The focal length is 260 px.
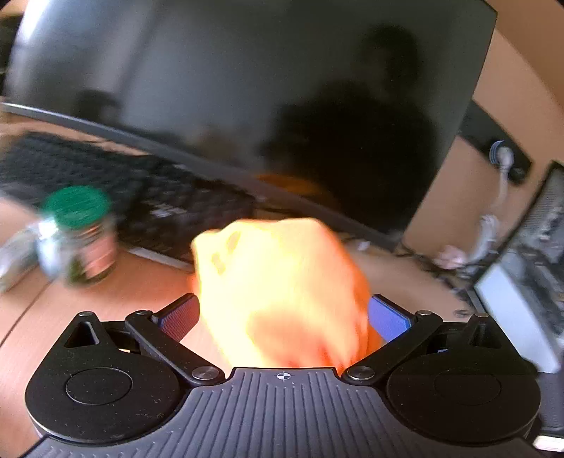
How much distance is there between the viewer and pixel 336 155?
0.972ft

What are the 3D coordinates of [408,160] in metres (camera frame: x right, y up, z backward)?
(0.159, 0.094, -0.294)

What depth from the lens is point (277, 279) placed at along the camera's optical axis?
0.199 metres

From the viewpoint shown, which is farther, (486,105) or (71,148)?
(486,105)

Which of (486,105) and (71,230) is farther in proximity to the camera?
(486,105)

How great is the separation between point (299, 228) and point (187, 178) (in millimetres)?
186

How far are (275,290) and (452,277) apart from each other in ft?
1.843

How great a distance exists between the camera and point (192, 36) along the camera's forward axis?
0.231m

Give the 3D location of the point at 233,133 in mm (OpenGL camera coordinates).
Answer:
(-53, 118, -287)

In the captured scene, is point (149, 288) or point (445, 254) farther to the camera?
point (445, 254)

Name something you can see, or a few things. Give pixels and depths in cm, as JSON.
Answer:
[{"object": "counter", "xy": [140, 278], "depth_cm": 24.9}, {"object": "monitor", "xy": [247, 88], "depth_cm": 26.4}]

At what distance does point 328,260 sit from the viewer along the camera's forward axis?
8.45 inches

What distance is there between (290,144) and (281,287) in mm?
172

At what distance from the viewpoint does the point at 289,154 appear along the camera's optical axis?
297 mm

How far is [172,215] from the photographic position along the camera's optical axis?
29.4 cm

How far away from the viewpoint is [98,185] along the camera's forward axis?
0.880ft

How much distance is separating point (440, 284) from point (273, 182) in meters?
0.467

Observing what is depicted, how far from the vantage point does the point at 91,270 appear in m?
0.202
